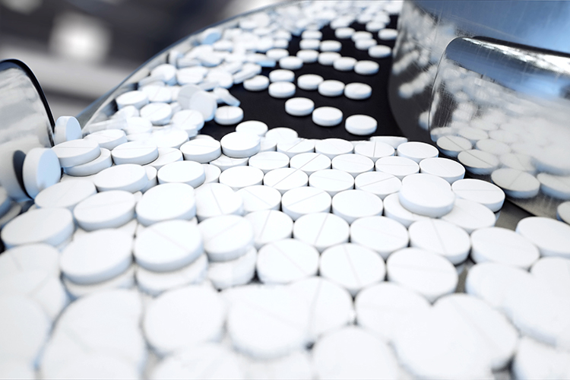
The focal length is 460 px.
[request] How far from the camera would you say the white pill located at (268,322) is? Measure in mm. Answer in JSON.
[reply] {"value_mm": 57}
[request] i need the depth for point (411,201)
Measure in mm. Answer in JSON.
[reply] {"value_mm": 73}
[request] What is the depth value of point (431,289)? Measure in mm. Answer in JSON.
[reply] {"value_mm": 61}
